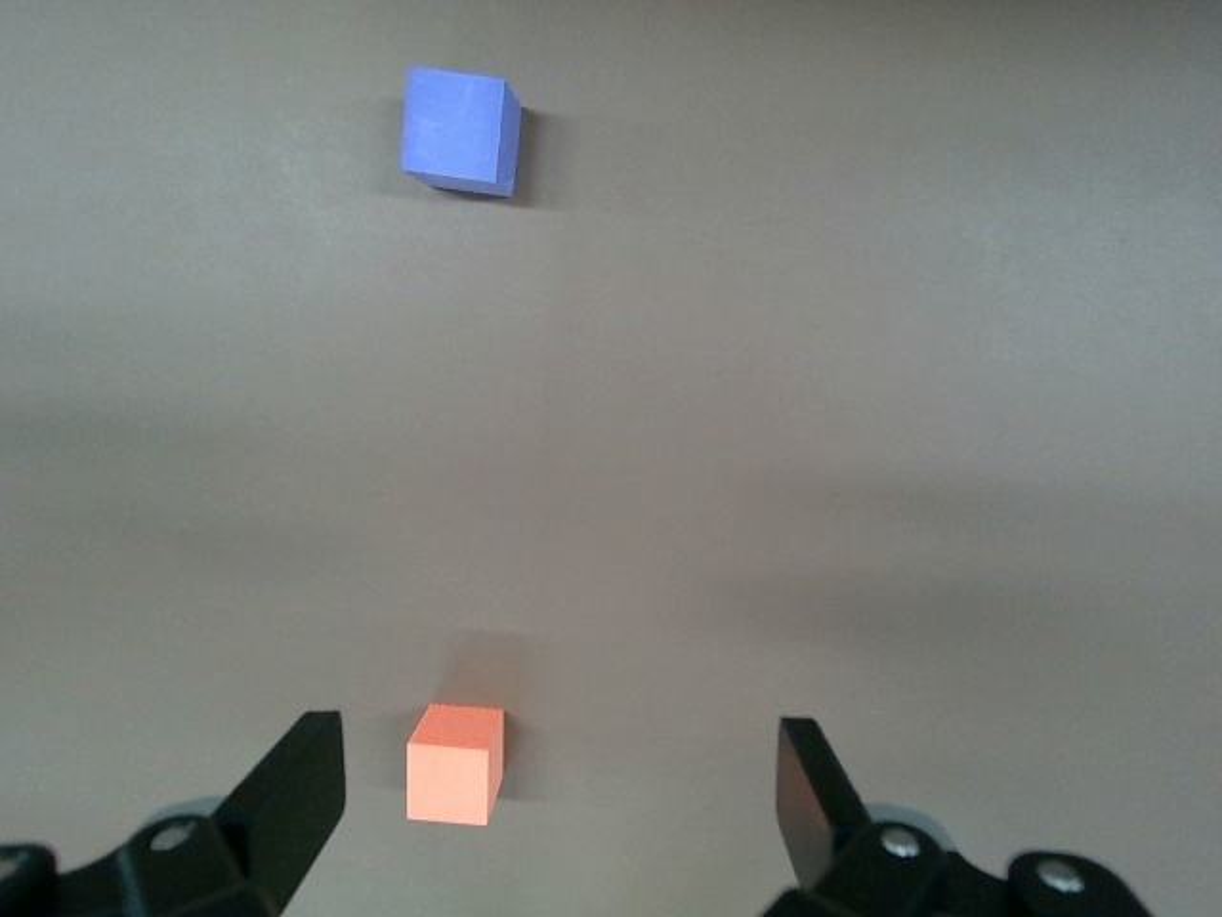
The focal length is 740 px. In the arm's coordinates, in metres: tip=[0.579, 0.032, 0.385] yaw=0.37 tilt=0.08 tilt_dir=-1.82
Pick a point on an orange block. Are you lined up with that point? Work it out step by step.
Orange block: at (455, 746)
Where the gripper would land: (618, 450)
Error right in the image ≈ -0.120 m
Error up in the image ≈ -0.211 m
Image right, in the arm's axes = (cos(yaw), sin(yaw)) = (cos(0.37), sin(0.37)) = (0.932, 0.362)
Image up, in the arm's axes = (-sin(yaw), cos(yaw)) = (-0.362, 0.932)
Move = error right · image right + error up · image up = -0.120 · (0.932, 0.362) + (-0.211) · (-0.362, 0.932) = (-0.035, -0.240) m
New position = tip + move = (0.579, 0.032) + (-0.035, -0.240) = (0.544, -0.208) m
Length of the move = √((-0.035)² + (-0.240)²) = 0.243 m
Lined up (within 0.02 m)? 0.243 ≥ 0.02, so no
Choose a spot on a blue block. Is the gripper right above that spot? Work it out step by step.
Blue block: at (464, 115)
Where the gripper would land: (618, 450)
Error right in the image ≈ -0.087 m
Error up in the image ≈ 0.214 m
Image right, in the arm's axes = (cos(yaw), sin(yaw)) = (cos(0.37), sin(0.37)) = (0.932, 0.362)
Image up, in the arm's axes = (-sin(yaw), cos(yaw)) = (-0.362, 0.932)
Move = error right · image right + error up · image up = -0.087 · (0.932, 0.362) + 0.214 · (-0.362, 0.932) = (-0.159, 0.168) m
New position = tip + move = (0.579, 0.032) + (-0.159, 0.168) = (0.420, 0.200) m
Length of the move = √((-0.159)² + 0.168²) = 0.231 m
Lined up (within 0.02 m)? 0.231 ≥ 0.02, so no
